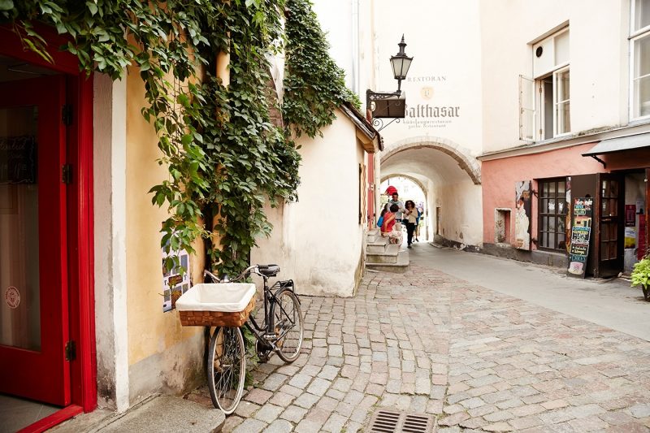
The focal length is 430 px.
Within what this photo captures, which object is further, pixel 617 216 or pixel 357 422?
pixel 617 216

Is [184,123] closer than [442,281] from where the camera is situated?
Yes

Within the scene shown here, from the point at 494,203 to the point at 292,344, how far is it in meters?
11.3

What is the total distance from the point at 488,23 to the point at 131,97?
1459 centimetres

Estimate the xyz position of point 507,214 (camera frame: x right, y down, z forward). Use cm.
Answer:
(590, -8, 1376)

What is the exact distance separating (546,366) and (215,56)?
437 centimetres

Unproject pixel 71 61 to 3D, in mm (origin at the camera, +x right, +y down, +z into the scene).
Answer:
(-1635, -999, 2738)

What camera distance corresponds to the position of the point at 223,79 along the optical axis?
3.83m

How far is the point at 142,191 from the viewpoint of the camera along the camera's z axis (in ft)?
10.1

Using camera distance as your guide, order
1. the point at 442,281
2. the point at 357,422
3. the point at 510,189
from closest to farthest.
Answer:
the point at 357,422 < the point at 442,281 < the point at 510,189

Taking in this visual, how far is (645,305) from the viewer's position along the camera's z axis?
6734 mm

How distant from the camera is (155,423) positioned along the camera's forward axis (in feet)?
9.21

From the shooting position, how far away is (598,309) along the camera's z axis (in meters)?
6.52

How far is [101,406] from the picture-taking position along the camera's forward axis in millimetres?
2906

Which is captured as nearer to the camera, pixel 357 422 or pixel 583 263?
pixel 357 422

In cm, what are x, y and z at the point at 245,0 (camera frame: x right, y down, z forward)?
(-69, -188, 371)

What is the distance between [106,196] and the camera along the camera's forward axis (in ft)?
9.25

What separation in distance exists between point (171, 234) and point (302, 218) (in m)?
4.64

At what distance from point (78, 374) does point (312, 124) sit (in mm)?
5128

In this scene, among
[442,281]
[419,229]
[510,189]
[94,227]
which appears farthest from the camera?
[419,229]

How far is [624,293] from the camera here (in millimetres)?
7719

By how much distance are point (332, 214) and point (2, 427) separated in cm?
535

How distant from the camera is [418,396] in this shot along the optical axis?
12.6 ft
